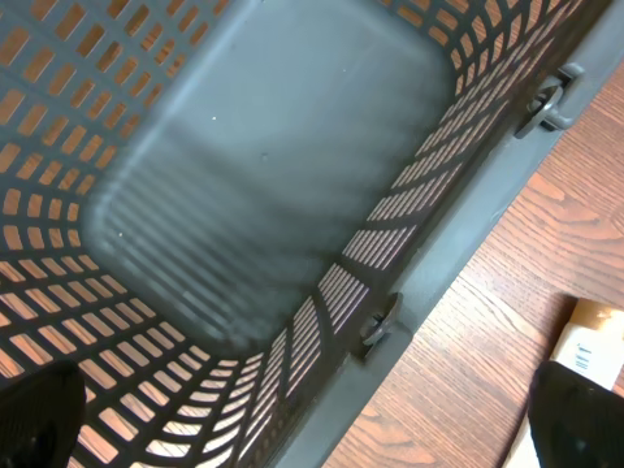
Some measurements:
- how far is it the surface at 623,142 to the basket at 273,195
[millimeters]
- approximately 352 mm
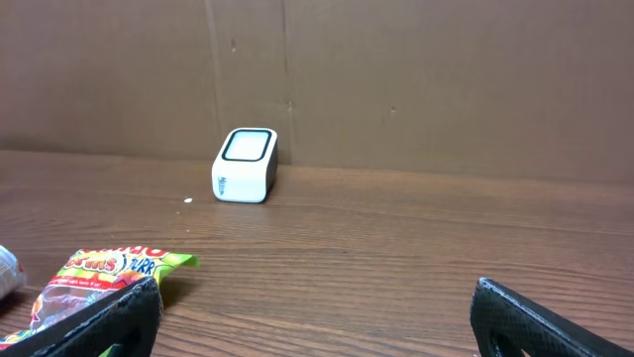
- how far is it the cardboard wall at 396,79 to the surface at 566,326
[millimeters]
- approximately 546 mm
